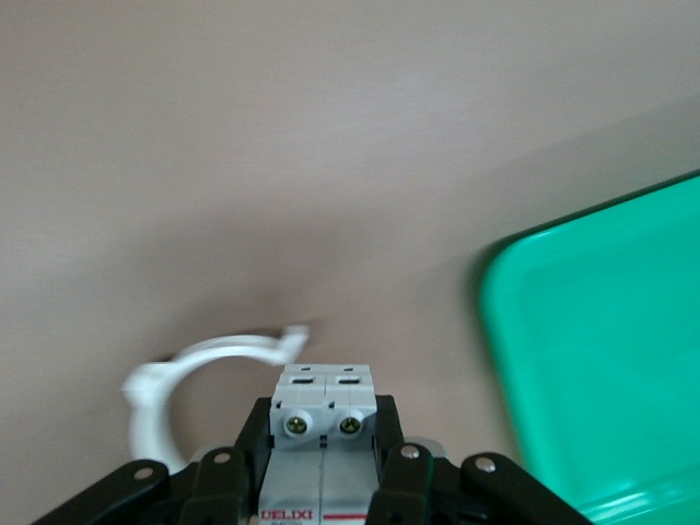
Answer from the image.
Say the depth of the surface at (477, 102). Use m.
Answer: 0.250 metres.
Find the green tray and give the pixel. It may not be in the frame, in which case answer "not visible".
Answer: (613, 362)
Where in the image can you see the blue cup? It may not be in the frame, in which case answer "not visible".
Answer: not visible
